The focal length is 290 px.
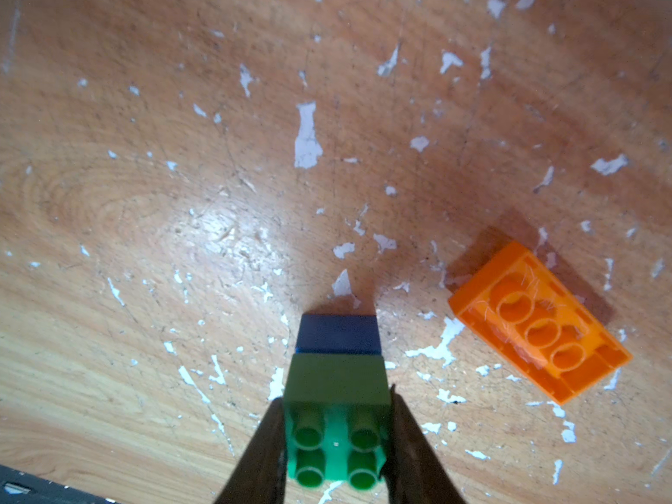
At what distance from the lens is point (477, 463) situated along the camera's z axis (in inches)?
6.16

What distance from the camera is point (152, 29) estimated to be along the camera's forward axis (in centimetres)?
8.6

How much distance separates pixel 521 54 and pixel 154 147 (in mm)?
122

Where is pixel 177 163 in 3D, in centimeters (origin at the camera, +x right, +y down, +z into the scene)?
(-5.6, -2.9, 10.1)

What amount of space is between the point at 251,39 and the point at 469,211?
9.0 centimetres

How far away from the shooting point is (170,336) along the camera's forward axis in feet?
0.43

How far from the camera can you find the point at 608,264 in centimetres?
11.2

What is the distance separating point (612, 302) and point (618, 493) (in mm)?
123

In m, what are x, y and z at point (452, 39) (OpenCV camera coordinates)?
(0.035, -0.060, 0.086)

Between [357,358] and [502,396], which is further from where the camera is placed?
[502,396]

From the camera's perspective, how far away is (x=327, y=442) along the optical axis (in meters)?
0.09

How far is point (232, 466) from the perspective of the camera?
162mm

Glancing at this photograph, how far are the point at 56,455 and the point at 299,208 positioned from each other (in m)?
0.19

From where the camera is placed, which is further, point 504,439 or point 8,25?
point 504,439

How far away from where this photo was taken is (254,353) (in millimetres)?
132

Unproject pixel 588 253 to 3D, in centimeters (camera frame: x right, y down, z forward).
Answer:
(9.6, 0.0, 11.0)

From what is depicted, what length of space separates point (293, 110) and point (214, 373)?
0.11 metres

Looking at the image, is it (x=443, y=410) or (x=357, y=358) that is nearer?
(x=357, y=358)

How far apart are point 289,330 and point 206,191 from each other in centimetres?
6.3

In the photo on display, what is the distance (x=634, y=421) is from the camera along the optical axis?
142 millimetres

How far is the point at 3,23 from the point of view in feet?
0.28
